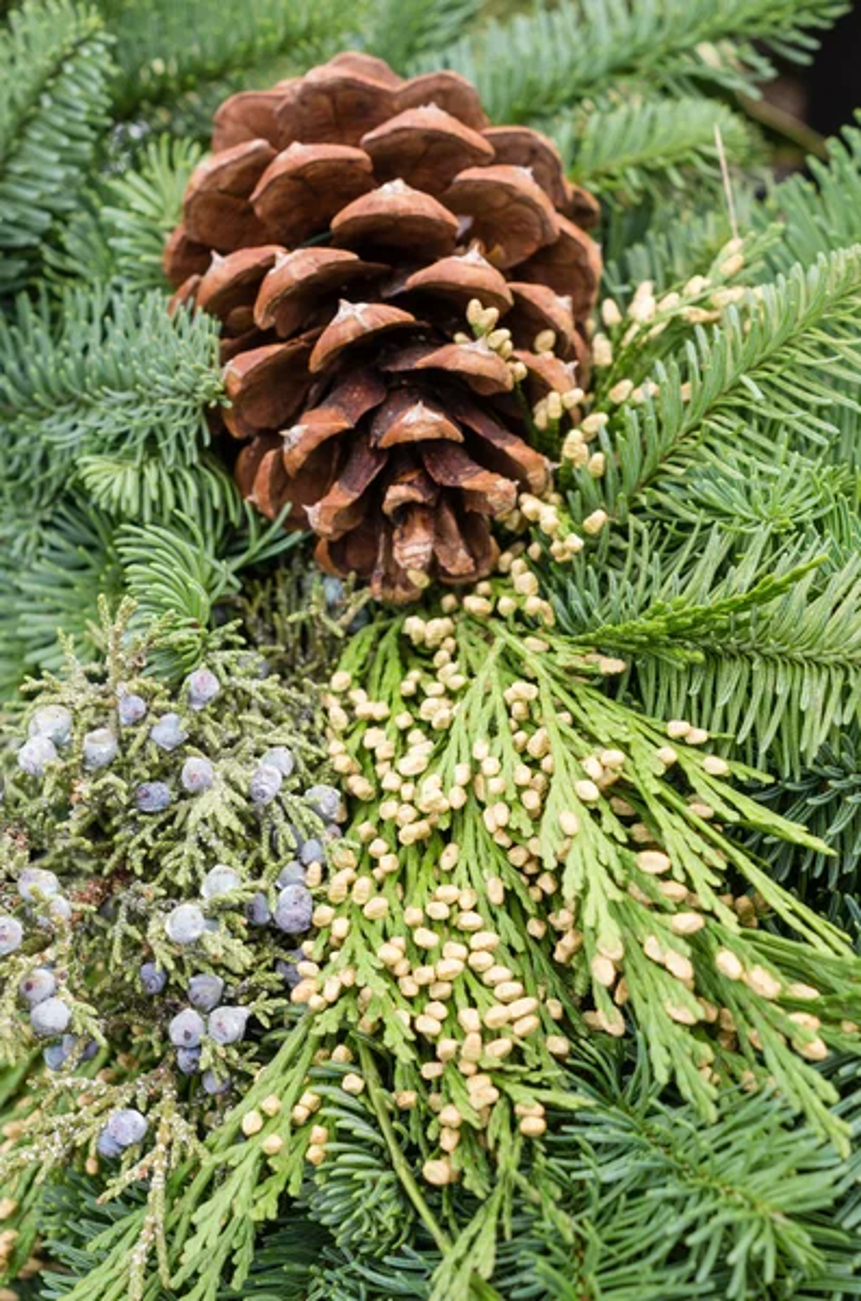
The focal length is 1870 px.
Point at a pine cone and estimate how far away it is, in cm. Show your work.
Pixel: (387, 306)
Endpoints: (352, 55), (417, 593)
Apparent span = sqrt((417 - 352)**2 + (593 - 55)**2) = 542 px
Physical span ~ 9.5 cm
Depth = focal length * physical span / apparent span = 1870 * 9.5 / 542 = 32.8 cm
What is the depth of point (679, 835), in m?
0.288
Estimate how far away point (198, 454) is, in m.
0.343
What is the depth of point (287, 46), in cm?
39.9
